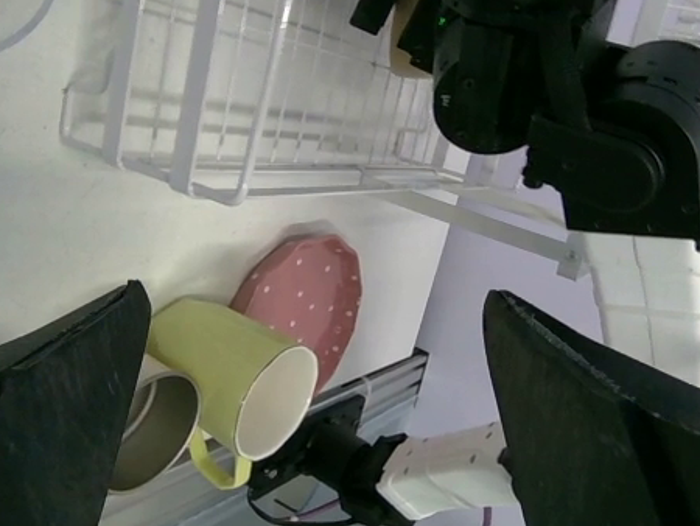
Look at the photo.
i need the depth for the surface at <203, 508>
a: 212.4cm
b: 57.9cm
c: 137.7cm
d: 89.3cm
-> b
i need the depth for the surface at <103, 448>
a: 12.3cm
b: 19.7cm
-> a
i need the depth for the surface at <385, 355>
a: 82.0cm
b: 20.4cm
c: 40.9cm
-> a
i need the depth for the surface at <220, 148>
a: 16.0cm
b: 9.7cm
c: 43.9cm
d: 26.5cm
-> c
